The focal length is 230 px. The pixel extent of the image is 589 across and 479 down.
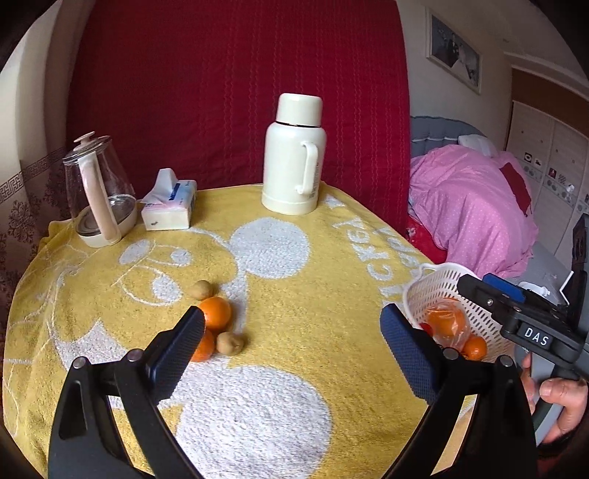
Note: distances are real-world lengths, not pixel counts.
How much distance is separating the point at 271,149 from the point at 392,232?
312 millimetres

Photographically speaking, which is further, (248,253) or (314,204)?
(314,204)

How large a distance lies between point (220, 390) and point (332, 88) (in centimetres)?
111.9

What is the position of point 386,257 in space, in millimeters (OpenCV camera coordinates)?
(168, 26, 378)

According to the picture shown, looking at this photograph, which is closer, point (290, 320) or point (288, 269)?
point (290, 320)

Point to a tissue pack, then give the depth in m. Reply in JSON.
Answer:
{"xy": [169, 206], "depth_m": 0.361}

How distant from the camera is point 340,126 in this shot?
0.936 meters

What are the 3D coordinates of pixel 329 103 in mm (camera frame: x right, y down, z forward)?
(171, -635, 882)

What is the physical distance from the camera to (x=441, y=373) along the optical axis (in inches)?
2.26

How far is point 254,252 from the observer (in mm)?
348

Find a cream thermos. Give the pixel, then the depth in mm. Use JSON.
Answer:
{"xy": [295, 155], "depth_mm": 396}

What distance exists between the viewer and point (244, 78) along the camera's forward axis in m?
0.735

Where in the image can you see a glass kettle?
(98, 192)

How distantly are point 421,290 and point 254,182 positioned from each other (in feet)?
2.630

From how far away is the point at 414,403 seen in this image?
17.4 centimetres

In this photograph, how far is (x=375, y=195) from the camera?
110.7cm

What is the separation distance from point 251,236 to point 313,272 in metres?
0.126

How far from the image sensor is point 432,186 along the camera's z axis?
3.815 ft

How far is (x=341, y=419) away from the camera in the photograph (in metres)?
0.166

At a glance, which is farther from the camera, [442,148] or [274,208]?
[442,148]

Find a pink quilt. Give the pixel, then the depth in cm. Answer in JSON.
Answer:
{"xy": [471, 206], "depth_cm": 85.4}
